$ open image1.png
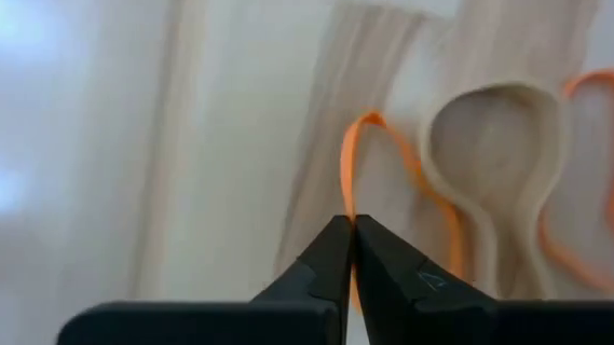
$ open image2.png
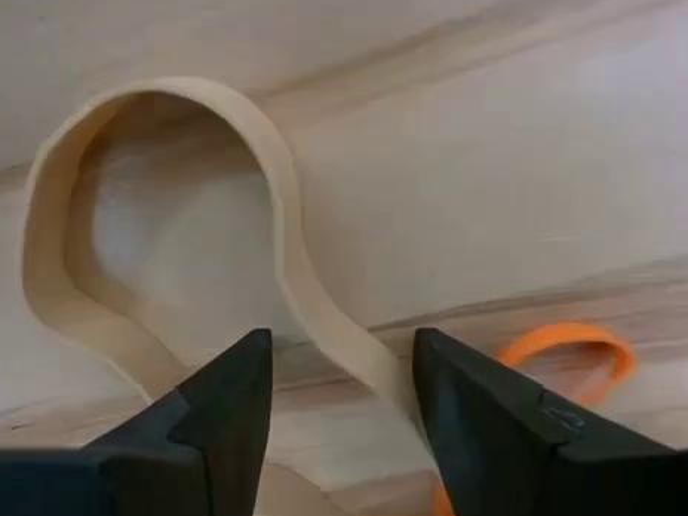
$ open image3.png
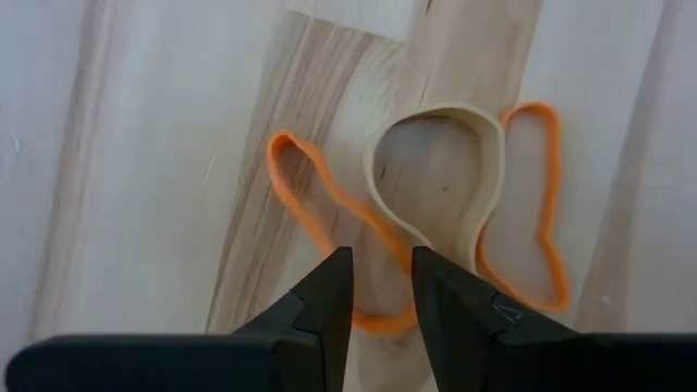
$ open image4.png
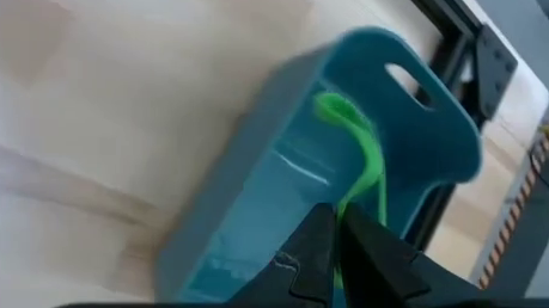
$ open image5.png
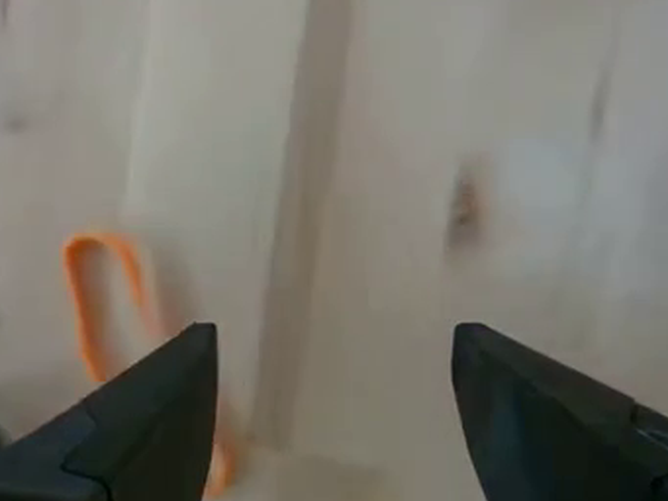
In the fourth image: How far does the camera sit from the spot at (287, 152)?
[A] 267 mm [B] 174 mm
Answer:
[A]
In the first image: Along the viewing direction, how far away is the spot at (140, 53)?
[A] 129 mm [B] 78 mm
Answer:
[A]
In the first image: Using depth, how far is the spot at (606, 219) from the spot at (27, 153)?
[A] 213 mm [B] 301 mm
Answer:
[A]
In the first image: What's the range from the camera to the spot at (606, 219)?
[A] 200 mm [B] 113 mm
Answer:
[B]
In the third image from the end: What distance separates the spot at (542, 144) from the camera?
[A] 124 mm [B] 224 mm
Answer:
[A]
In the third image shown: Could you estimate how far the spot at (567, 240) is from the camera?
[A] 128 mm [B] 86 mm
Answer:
[A]
